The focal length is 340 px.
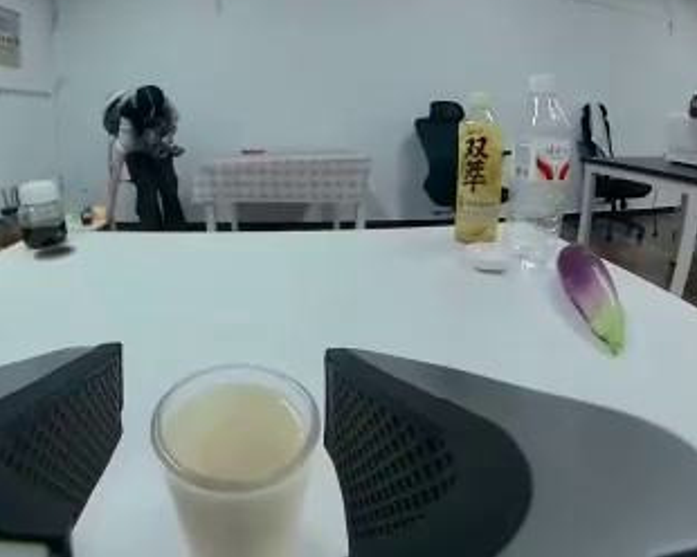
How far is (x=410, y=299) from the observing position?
374 millimetres

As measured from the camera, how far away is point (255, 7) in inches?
84.75

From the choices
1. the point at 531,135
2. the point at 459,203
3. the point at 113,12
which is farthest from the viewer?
the point at 113,12

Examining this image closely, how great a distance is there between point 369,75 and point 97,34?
2.54m

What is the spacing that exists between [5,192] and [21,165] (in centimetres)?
30.2

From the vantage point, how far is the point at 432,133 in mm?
2644

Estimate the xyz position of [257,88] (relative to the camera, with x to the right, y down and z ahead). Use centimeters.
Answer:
(-67.3, -155.2, 243.7)

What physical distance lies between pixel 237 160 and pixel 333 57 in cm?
145.0

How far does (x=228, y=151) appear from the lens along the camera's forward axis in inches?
102.58

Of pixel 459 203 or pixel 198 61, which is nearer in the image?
pixel 459 203

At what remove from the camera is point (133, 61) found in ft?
6.90

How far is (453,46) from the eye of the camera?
8.442 feet

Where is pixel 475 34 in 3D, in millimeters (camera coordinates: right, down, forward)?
(1260, -1963, 2563)

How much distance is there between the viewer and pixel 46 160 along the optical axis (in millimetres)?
2142

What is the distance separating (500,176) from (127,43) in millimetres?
3182

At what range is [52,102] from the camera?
204.3 cm

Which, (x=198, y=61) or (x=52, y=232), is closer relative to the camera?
(x=52, y=232)

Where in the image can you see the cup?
[234,470]
